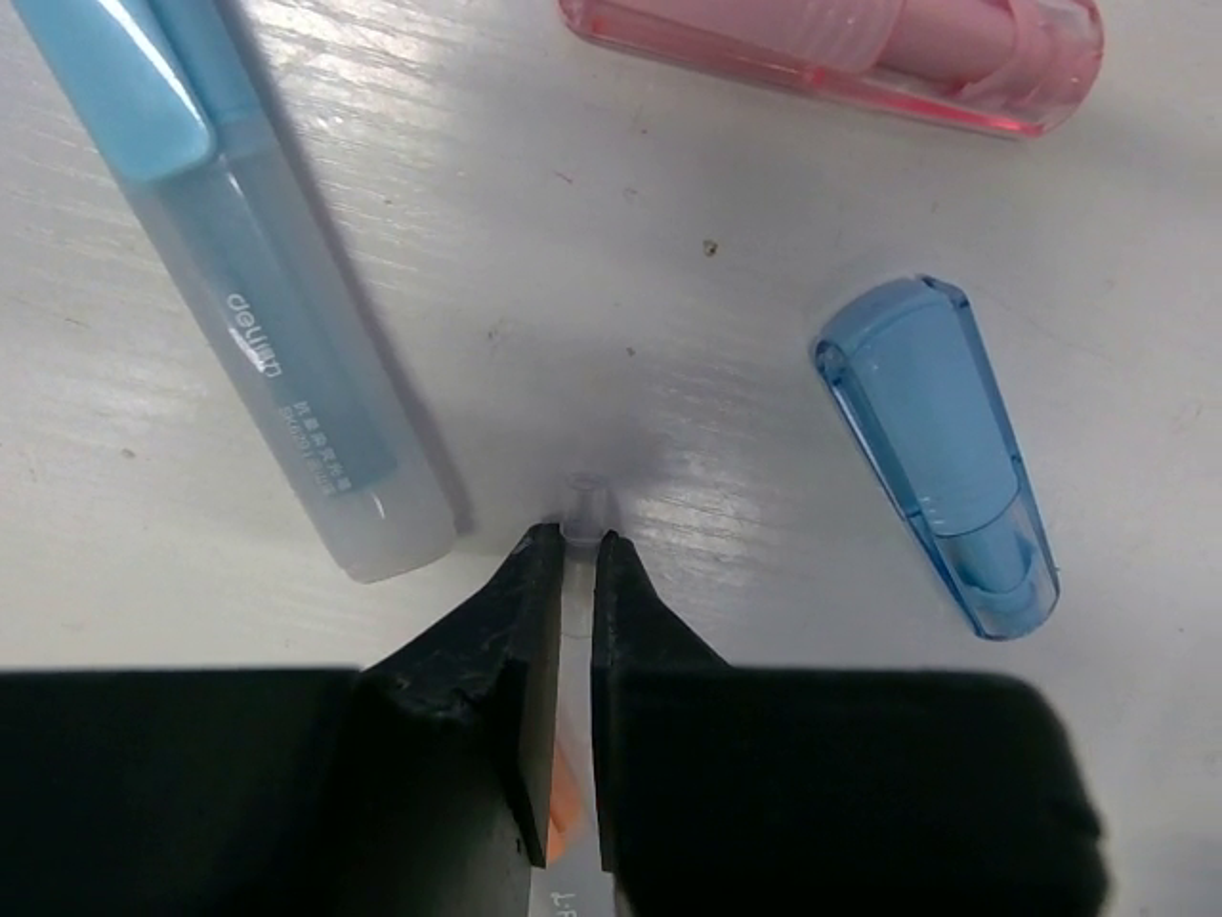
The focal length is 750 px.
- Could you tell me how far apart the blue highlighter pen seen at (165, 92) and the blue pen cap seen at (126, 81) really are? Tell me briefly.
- Best guess: 0.5 cm.
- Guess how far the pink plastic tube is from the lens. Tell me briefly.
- Roughly 11.4 cm.
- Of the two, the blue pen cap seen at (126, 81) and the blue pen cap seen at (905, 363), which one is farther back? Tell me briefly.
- The blue pen cap seen at (905, 363) is the farther one.
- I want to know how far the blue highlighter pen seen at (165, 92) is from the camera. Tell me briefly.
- Somewhere near 10.0 cm.
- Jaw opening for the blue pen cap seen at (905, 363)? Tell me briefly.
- Roughly 2.5 cm.
